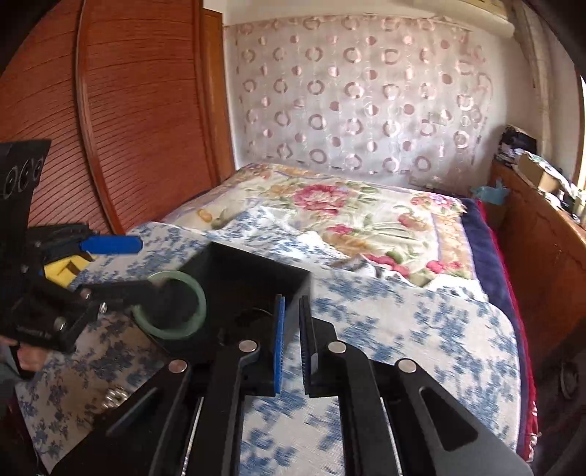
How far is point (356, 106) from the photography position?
1.537m

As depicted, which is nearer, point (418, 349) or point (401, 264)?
point (418, 349)

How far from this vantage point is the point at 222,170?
136.4 centimetres

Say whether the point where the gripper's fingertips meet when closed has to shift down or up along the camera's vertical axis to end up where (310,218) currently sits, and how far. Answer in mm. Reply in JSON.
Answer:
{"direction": "up", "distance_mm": 157}

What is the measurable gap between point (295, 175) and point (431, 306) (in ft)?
3.973

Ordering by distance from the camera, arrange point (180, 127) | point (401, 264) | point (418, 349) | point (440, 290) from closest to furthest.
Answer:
1. point (418, 349)
2. point (440, 290)
3. point (401, 264)
4. point (180, 127)

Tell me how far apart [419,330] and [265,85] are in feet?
7.150

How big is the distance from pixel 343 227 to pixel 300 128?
1.392 meters

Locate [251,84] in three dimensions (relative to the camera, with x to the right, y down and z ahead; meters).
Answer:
(-0.382, -1.536, 1.695)

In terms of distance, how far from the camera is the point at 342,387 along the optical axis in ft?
0.212

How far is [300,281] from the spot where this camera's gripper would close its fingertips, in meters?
0.075

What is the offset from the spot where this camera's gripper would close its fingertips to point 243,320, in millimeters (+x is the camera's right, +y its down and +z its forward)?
(-50, 38, 89)

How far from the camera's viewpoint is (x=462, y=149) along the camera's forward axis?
4.370ft

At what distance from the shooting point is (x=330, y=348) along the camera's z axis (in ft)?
0.256

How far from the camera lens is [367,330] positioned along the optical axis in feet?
0.684

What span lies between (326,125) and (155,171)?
1449 millimetres

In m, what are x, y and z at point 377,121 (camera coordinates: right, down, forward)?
(0.708, -1.034, 1.550)

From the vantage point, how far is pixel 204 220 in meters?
0.866

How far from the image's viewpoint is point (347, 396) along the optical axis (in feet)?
0.184

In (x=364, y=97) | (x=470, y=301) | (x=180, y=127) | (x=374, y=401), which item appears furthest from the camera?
(x=364, y=97)

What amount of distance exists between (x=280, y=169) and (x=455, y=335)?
51.81 inches

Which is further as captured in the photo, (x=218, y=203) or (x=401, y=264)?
(x=218, y=203)

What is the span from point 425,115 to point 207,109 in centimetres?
160.8

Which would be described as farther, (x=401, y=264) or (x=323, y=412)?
(x=401, y=264)

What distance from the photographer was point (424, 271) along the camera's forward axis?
2.099 ft

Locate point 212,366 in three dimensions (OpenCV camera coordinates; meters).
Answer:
(-0.028, 0.042, 0.068)

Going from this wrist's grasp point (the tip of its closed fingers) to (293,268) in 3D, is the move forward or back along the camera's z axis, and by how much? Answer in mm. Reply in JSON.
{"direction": "forward", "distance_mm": 76}
